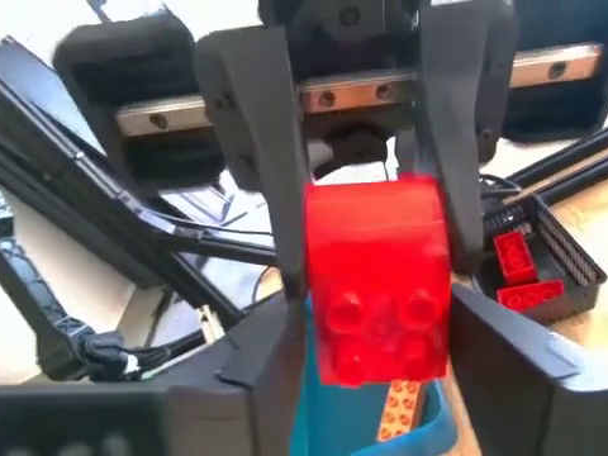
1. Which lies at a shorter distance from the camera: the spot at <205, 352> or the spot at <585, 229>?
spot at <205, 352>
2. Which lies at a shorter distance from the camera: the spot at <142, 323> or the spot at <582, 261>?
spot at <582, 261>
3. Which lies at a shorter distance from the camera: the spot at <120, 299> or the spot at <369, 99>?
spot at <369, 99>
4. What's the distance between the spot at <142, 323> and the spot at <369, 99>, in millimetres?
2945
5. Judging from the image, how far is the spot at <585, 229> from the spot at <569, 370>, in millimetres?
485
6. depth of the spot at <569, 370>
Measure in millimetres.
58
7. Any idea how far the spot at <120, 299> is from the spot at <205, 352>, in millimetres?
3375
